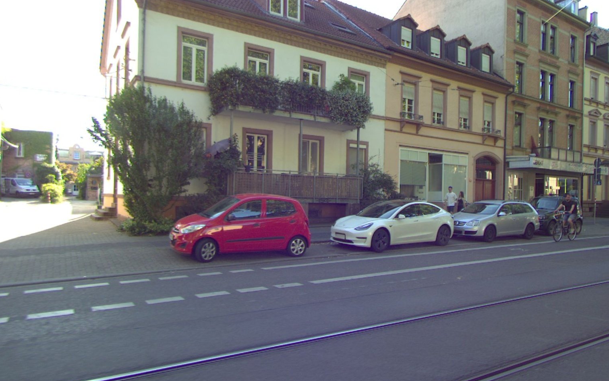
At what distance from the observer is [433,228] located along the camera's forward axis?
12881 millimetres

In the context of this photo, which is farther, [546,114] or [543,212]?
[546,114]

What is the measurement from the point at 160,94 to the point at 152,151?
201 centimetres

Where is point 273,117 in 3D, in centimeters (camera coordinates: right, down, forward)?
(-132, -296, 1679)

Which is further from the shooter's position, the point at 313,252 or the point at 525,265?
the point at 313,252

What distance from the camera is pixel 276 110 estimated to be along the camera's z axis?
1545 cm

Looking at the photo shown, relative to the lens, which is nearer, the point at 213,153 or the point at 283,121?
the point at 213,153

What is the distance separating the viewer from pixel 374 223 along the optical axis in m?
11.4

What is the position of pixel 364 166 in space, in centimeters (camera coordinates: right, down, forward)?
(275, -106, 1806)

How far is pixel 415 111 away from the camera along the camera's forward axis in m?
21.4

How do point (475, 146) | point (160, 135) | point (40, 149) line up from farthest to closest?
point (40, 149)
point (475, 146)
point (160, 135)

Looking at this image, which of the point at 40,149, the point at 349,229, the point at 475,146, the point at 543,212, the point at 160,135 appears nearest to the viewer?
the point at 349,229

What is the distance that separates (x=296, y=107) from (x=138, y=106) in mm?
5966

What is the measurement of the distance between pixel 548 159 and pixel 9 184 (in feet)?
159

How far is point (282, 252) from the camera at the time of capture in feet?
33.8

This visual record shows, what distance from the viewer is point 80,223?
1508 centimetres

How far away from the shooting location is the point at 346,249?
1107cm

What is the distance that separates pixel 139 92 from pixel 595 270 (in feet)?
44.4

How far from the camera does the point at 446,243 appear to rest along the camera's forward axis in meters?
13.2

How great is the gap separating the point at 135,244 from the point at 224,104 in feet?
20.9

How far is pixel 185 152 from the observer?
13596 mm

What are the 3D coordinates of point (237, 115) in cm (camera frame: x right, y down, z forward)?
(-270, -293, 1609)

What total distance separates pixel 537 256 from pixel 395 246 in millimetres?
3721
